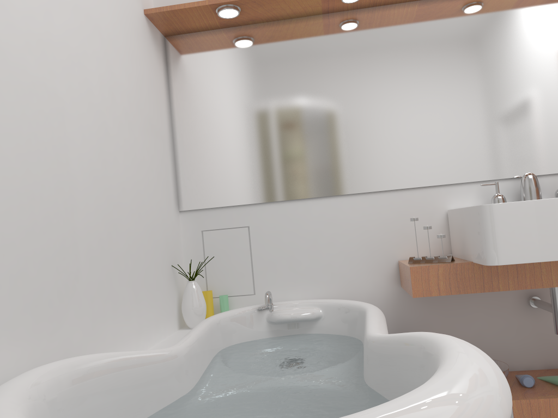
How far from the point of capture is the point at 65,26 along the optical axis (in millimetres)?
1482

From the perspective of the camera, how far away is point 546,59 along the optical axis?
221 centimetres

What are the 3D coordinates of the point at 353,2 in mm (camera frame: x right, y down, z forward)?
(343, -948, 2215)

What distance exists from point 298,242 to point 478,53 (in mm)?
1220

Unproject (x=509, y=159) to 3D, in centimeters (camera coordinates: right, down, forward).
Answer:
(106, -23, 222)

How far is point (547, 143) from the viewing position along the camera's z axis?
220 cm

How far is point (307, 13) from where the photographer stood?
2.32 m

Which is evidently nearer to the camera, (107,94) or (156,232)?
(107,94)

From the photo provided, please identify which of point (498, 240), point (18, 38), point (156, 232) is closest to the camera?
point (18, 38)

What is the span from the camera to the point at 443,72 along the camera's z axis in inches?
89.3

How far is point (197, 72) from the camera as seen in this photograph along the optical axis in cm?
241

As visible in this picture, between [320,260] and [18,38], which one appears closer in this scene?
[18,38]

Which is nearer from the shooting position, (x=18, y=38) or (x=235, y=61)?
(x=18, y=38)

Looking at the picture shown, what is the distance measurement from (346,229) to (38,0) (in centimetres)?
154

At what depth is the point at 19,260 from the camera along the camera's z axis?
117 centimetres

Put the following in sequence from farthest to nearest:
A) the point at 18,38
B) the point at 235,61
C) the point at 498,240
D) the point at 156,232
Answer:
the point at 235,61, the point at 156,232, the point at 498,240, the point at 18,38

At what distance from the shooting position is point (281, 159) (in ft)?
7.69

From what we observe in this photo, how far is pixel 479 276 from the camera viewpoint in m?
1.88

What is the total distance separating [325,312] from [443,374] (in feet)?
4.66

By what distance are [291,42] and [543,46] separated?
116cm

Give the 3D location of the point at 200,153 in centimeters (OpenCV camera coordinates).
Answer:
(-39, -27, 239)

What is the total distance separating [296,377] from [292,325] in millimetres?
643

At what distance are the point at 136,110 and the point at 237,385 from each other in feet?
3.79
